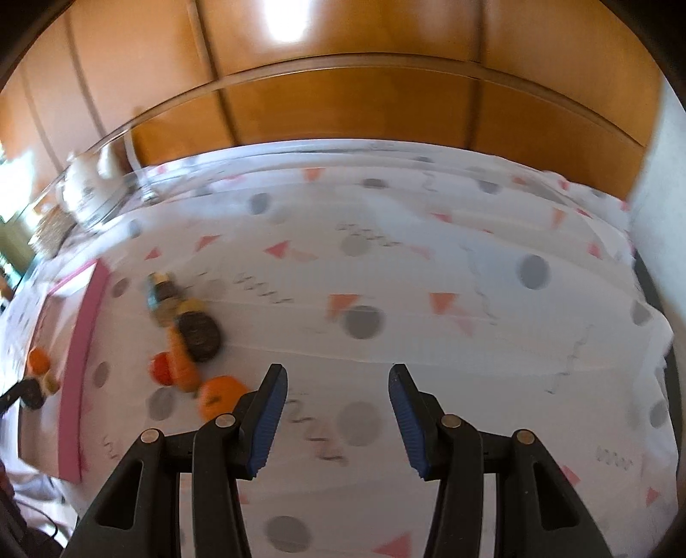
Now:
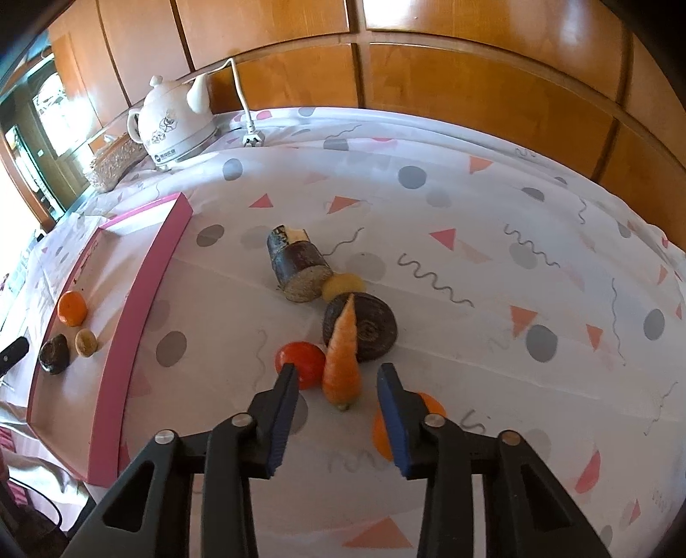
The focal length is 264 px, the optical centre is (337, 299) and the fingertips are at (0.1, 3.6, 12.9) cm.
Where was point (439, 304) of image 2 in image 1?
[263, 307]
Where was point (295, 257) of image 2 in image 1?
[156, 295]
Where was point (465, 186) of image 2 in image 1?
[303, 198]
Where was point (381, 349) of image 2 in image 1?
[209, 349]
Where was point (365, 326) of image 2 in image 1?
[193, 335]
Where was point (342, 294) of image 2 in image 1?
[180, 315]
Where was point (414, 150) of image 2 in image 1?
[260, 179]
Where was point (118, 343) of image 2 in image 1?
[68, 377]
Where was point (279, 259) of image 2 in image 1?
[150, 298]
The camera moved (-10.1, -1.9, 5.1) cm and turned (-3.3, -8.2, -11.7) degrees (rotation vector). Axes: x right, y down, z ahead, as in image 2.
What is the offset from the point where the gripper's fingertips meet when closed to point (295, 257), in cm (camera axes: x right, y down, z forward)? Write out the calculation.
Match in image 1: (156, 295)
Lens distortion: too large to triangulate
Depth by eye ≈ 16.7 cm
Right of the camera = (x - centre x) · depth / focal length = (295 - 337) · 16.7 / 264 = -2.7 cm
Down from the camera = (y - centre y) · depth / focal length = (257 - 299) · 16.7 / 264 = -2.7 cm
From the fingertips = (right, down, depth) - fingertips = (-2.7, -2.7, 16.7) - (0.1, 3.6, 12.9) = (-2.8, -6.3, 3.8) cm
Would closing now pinch that exact spot? no
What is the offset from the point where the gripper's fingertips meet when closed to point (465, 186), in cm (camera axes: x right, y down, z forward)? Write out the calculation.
Match in image 1: (303, 198)
Lens distortion: too large to triangulate
Depth by eye ≈ 22.7 cm
Right of the camera ≈ 13.0 cm
Down from the camera ≈ -11.4 cm
From the fingertips = (right, down, depth) - fingertips = (13.0, -11.4, 22.7) - (0.1, 3.6, 12.9) = (12.9, -15.0, 9.8) cm
Would closing now pinch that exact spot? no
